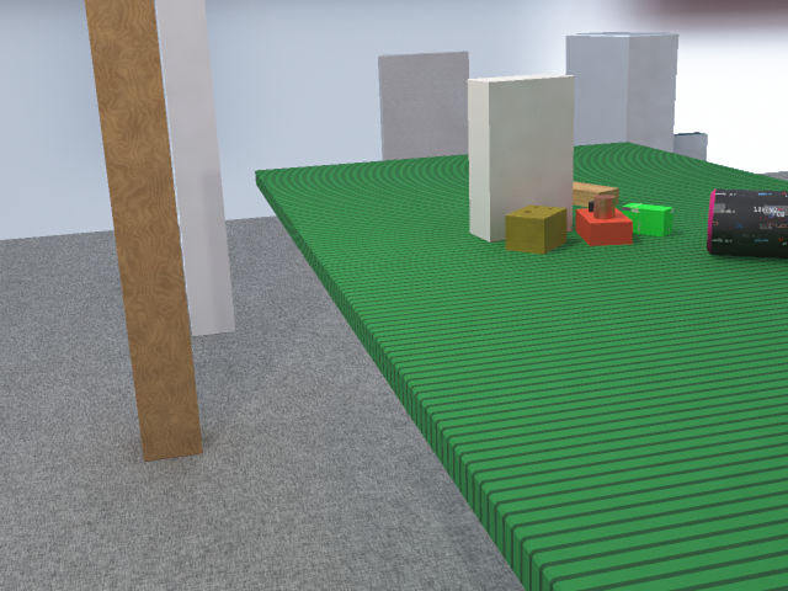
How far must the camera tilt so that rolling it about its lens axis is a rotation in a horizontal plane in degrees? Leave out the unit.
73

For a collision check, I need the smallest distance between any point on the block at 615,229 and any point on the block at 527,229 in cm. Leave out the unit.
2.3

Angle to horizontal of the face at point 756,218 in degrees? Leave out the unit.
69

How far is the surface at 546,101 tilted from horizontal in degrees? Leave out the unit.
90

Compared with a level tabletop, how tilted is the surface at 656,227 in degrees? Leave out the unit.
90

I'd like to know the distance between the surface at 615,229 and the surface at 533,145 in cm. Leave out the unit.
14.3

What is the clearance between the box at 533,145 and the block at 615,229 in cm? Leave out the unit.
0.6

